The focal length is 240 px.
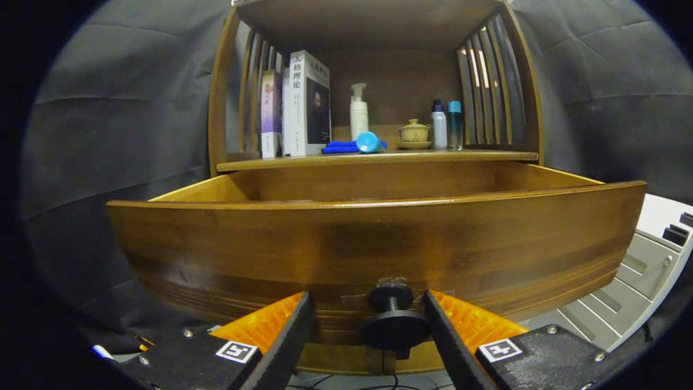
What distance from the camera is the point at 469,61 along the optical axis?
48.2cm

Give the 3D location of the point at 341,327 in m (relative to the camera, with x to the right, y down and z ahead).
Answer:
(-0.006, 0.115, 0.157)

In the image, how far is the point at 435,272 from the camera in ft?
0.462

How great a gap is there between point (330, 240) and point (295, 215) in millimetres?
27

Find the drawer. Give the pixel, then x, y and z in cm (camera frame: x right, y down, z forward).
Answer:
(375, 249), at (1.7, 3.8, 14.1)

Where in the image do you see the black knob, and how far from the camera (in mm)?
(395, 319), 113 mm

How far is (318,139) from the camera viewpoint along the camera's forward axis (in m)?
0.536

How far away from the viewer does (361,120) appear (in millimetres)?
552

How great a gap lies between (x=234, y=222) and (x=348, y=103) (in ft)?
1.965

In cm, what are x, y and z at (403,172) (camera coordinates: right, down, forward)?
(10.1, -4.6, 42.2)

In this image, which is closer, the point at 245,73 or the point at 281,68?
the point at 245,73

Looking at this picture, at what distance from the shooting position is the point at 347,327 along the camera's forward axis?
0.513 feet

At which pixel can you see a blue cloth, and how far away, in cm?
(341,147), 52.0 cm

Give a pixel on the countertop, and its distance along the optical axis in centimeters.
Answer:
(375, 159), 33.1 centimeters

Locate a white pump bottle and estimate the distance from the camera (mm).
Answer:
(359,111), 548 mm

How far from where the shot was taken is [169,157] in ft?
2.413

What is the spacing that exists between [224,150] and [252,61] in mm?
272

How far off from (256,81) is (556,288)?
0.645 metres

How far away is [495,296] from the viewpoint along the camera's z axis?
0.142 meters

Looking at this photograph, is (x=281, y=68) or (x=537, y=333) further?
(x=281, y=68)

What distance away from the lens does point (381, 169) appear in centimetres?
42.4

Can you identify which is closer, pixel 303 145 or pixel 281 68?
pixel 303 145

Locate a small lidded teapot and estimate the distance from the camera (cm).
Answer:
(413, 134), 52.8 cm
